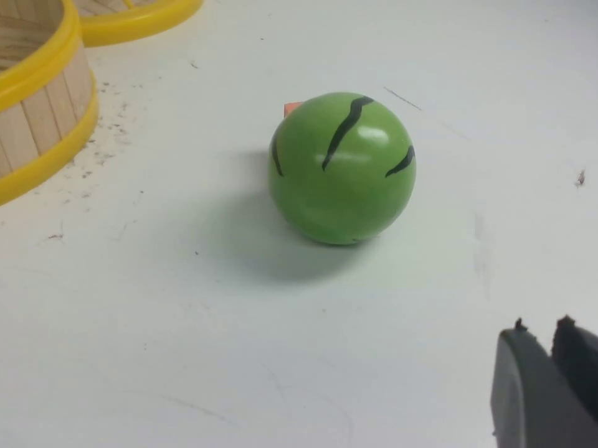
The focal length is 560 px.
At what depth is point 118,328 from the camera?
0.26 m

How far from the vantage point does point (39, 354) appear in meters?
0.25

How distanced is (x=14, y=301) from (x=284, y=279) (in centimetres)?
12.6

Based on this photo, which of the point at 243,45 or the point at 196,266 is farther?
the point at 243,45

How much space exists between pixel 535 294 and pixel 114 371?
0.20 meters

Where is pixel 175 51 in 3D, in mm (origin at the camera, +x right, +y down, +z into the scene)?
(-99, -138, 460)

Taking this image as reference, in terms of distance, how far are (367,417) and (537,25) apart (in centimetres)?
43.9

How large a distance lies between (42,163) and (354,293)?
0.630ft

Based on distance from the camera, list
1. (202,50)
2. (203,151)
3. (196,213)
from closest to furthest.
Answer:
(196,213)
(203,151)
(202,50)

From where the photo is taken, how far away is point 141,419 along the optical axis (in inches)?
8.82

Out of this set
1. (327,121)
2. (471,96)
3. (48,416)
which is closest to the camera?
(48,416)

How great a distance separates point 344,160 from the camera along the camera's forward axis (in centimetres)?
25.0

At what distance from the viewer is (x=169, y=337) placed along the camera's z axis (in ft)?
0.83

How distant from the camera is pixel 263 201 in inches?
12.78

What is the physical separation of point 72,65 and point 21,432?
0.21 metres

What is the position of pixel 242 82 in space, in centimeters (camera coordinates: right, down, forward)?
(-4.2, -10.6, 42.6)

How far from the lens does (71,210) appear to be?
0.32 meters

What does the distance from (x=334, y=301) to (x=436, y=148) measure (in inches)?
5.93

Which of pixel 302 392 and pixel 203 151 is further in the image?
pixel 203 151

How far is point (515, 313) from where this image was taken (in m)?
0.27

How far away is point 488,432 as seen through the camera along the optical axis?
22.3cm

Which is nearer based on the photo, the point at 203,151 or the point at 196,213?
the point at 196,213

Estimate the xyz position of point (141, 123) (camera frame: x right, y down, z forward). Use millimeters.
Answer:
(-104, -67, 381)
